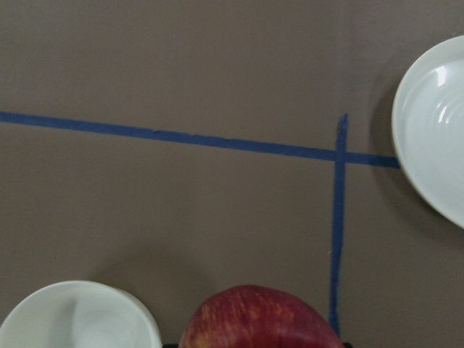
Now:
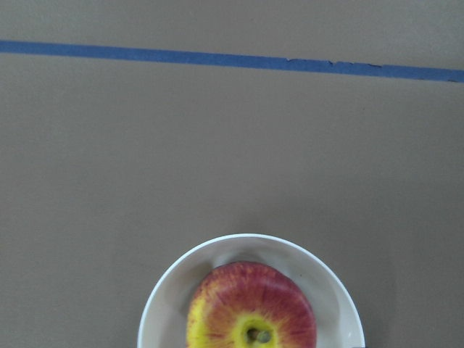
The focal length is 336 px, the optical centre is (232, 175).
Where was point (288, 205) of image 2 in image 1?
[142, 252]
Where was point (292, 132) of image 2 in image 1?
[151, 191]
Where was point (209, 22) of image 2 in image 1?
[93, 95]
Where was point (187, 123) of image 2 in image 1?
[67, 180]
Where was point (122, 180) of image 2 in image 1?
[10, 225]
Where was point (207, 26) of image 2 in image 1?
[91, 99]
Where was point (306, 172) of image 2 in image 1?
[159, 226]
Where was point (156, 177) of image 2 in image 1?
[37, 224]
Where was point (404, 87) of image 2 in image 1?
[246, 158]
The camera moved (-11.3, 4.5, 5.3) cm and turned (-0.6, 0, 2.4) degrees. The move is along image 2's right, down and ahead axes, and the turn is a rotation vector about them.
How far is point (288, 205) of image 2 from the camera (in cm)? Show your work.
In image 1: (142, 252)
Lens distortion: small
Corrected for the turn = (142, 252) rotated by (0.6, 0, -2.4) degrees = (145, 252)
Disparity in x = 145 - 288 = -143 px
Pixels from centre = 145 - 232 = -87 px
Depth = (focal length * move right - pixels from centre * move ahead) / disparity = (336 * (-11.3) - (-87) * 5.3) / (-143) = (-3796.8 - (-461.1)) / (-143) = -3335.7 / (-143) = 23.3 cm
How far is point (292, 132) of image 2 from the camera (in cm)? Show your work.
In image 1: (151, 191)
Lens distortion: small
Corrected for the turn = (151, 191) rotated by (0.6, 0, -2.4) degrees = (152, 191)
Disparity in x = 152 - 292 = -140 px
Pixels from centre = 152 - 232 = -80 px
Depth = (focal length * move right - pixels from centre * move ahead) / disparity = (336 * (-11.3) - (-80) * 5.3) / (-140) = (-3796.8 - (-424)) / (-140) = -3372.8 / (-140) = 24.1 cm
